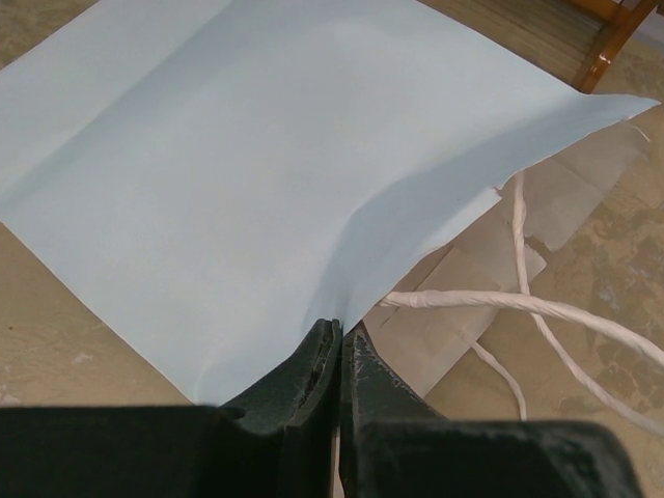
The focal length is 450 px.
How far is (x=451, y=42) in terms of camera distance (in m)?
0.212

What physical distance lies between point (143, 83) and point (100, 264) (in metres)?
0.096

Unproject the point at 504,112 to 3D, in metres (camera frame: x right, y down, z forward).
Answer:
(0.076, -0.060, 0.192)

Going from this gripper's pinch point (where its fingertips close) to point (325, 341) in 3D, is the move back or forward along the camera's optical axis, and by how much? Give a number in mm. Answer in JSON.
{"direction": "back", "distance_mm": 31}

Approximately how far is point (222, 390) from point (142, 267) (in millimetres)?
67

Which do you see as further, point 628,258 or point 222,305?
point 628,258

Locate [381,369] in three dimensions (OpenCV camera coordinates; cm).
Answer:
(1.1, 2.6, 9.6)

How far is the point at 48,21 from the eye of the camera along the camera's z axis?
36.7 centimetres

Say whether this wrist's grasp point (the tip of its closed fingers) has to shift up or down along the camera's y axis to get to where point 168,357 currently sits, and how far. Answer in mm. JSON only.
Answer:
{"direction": "down", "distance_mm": 21}

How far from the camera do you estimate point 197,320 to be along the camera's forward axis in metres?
0.194

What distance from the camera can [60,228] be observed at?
0.703 ft

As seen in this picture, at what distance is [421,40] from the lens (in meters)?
0.215

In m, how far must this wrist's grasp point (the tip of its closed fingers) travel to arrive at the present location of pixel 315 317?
0.026

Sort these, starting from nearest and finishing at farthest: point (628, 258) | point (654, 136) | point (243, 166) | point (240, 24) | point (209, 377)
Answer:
point (209, 377), point (243, 166), point (240, 24), point (628, 258), point (654, 136)

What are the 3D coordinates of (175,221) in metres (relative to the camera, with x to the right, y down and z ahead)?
(-0.070, -0.012, 0.208)

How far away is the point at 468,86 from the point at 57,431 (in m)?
0.208

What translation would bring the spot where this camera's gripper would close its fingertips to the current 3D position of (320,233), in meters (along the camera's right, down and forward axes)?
(-0.009, -0.032, 0.043)

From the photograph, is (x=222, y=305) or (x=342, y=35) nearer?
(x=222, y=305)

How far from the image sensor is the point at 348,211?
0.629 feet

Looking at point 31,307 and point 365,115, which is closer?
point 365,115

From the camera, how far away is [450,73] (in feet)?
0.676

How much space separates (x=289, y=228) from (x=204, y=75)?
9.7cm

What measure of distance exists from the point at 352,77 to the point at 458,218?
4.22 inches

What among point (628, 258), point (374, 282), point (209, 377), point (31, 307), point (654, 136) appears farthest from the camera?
point (654, 136)

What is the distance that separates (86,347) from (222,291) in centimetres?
17.1

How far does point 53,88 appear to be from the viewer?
0.236 m

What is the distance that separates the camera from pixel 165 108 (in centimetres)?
22.7
